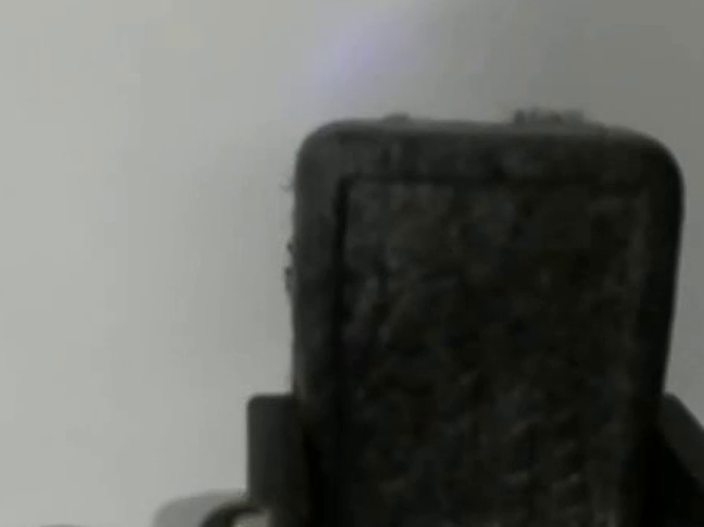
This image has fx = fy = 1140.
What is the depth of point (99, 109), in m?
0.243
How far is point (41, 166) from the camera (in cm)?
24.5
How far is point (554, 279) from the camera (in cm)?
14.3
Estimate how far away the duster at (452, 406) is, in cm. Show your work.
Physical size ≈ 4.6 cm
Edge pixels: (295, 394), (648, 423)
Size in the image = sqrt((648 - 295)^2 + (423 - 394)^2) = 354 px
Depth = focal length * physical size / size in the image = 1140 * 4.6 / 354 = 14.8 cm
